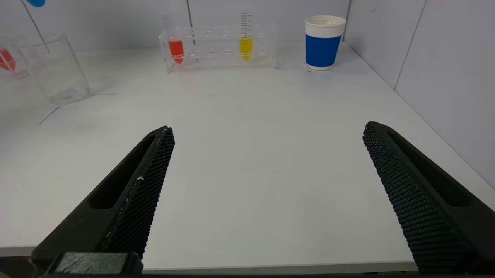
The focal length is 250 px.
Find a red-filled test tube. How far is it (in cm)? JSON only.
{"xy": [176, 45], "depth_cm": 51.6}
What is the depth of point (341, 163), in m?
0.30
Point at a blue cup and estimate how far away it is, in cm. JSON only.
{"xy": [325, 26], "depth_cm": 45.3}
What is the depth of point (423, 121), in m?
0.37
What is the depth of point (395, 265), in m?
0.21
